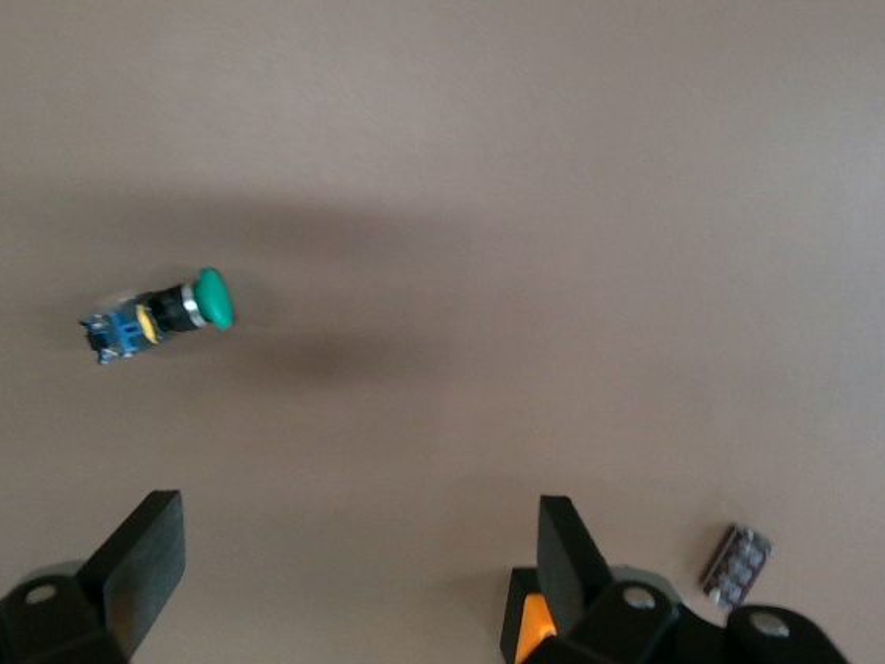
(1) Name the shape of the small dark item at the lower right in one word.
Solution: Rectangular
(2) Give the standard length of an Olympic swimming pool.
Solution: 50 metres
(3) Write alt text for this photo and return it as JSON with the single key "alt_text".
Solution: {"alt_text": "Overhead view of a push button and a small dark rectangular item on a plain beige surface, with black gripper fingers at the bottom edge."}
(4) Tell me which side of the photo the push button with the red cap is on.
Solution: Its cap is green; it's on the left.
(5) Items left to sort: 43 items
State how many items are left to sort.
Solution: There are 43 items left to sort.
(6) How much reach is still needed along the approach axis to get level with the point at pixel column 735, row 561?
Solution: 29 cm
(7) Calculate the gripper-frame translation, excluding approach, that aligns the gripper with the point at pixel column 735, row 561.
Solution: right: 27 cm and down: 19 cm
